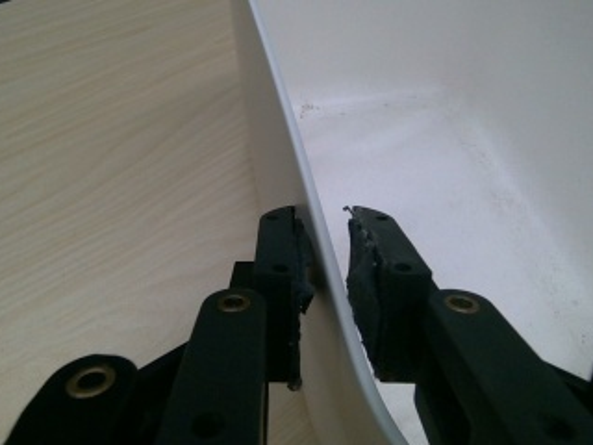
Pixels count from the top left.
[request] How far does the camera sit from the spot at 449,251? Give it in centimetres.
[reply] I'd estimate 23.9 centimetres.
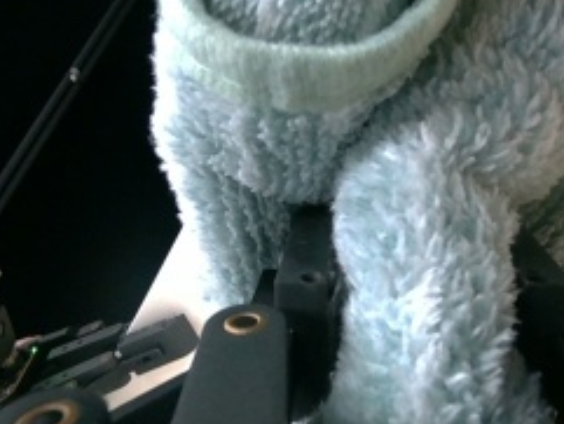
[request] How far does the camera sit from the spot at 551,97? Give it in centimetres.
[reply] I'd estimate 7.1 centimetres.
